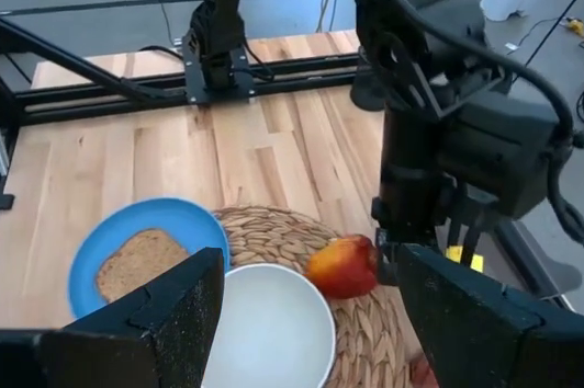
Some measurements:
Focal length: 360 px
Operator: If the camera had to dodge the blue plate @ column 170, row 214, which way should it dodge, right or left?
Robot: Right
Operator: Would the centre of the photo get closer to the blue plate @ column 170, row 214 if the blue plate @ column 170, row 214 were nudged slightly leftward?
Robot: No
